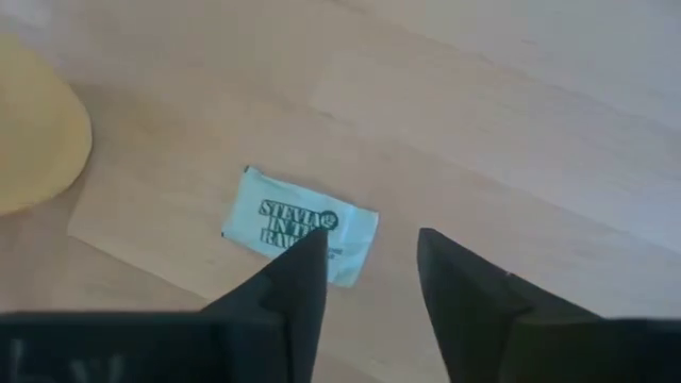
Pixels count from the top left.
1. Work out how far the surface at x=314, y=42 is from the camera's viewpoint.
0.148 metres.
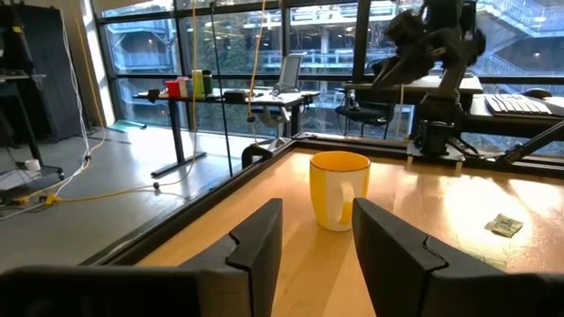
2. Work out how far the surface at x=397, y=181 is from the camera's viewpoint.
0.595 metres.
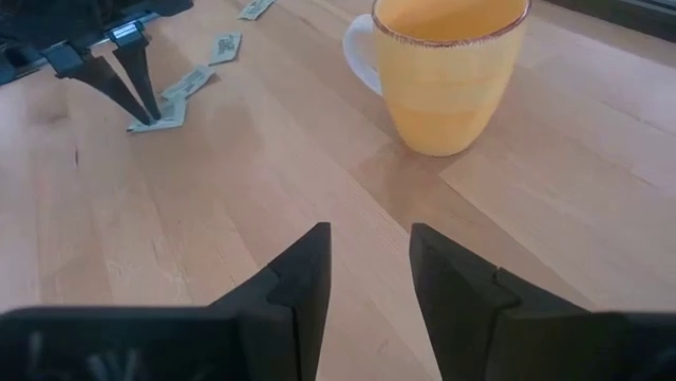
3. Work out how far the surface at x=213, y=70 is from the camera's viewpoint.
0.385 metres.
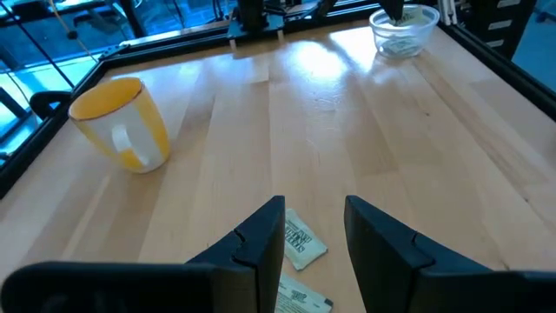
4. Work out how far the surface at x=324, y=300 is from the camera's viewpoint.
0.228 metres.
